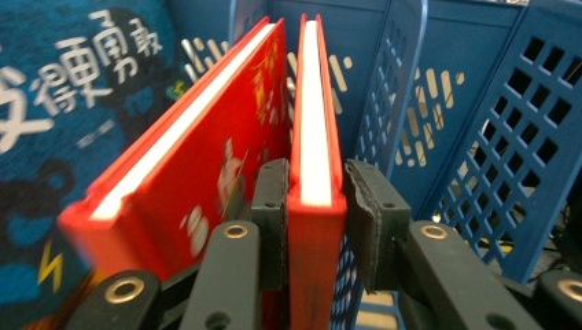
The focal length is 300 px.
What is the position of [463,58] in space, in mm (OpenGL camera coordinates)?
(121, 74, -206)

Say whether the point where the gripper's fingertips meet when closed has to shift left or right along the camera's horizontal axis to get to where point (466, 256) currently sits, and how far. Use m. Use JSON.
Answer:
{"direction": "right", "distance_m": 0.026}

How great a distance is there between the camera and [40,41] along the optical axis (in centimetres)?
11.8

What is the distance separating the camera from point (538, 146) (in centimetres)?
16.0

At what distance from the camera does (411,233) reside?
0.221 feet

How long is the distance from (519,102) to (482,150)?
0.171ft

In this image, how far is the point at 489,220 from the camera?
0.198 meters

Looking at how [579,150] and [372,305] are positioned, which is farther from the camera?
[372,305]

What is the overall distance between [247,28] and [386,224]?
0.422 ft

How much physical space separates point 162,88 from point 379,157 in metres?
0.143

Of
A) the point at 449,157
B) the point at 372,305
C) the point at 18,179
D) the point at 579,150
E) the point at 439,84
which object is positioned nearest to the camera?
the point at 18,179

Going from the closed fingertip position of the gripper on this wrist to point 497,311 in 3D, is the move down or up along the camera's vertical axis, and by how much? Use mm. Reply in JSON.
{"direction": "down", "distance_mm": 17}

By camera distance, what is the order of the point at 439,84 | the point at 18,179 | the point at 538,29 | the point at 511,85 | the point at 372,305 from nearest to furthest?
the point at 18,179 < the point at 538,29 < the point at 511,85 < the point at 439,84 < the point at 372,305

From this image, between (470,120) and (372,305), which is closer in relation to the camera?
(470,120)

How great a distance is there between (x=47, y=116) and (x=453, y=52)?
23.6 cm

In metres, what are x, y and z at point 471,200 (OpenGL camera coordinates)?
(0.131, -0.025, -0.215)

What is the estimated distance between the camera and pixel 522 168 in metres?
0.169

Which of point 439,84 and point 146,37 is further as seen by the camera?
point 439,84

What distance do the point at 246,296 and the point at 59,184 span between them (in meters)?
0.121

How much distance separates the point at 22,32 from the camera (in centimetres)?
11.2

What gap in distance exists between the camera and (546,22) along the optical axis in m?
0.167

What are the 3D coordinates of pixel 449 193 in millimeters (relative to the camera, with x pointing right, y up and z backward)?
(133, -23, -247)

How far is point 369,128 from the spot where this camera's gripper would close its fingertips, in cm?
10.7

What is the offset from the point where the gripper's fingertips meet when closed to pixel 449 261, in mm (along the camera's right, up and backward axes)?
(22, -12, 54)

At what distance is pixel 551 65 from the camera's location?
16.9 centimetres

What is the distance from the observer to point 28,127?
0.114m

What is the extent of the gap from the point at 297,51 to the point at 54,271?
7.54 inches
